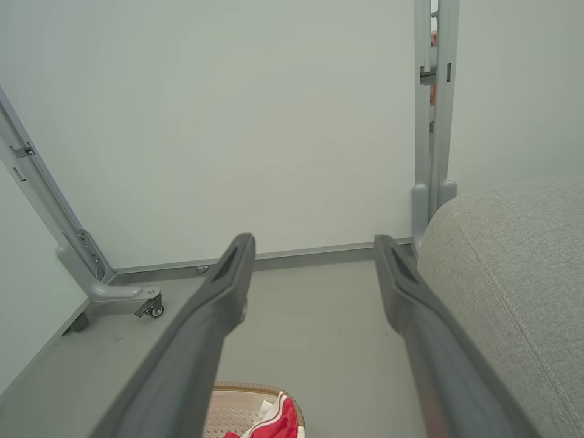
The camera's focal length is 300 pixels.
Which is nearer to the camera, would you say: the point @ (277, 423) or the basket @ (237, 408)?
Answer:
It's the point @ (277, 423).
How far off is the seat @ (572, 286) from whoever took this picture?
Answer:
Its depth is about 24.8 cm.
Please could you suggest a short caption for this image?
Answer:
Gripper facing pale partition panels
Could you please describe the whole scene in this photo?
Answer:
Two grey gripper fingers reach into view above a plain grey floor, with large pale panels in metal frames standing behind. A rounded, grey fabric-covered piece of furniture fills the right side. At the bottom, a pinkish container holds something red and white.
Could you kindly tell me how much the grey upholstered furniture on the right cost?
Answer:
Sorry, the photo can't show its price.
From the camera, how far is the spot at pixel (429, 57)?
Answer:
Approximately 57.8 cm.
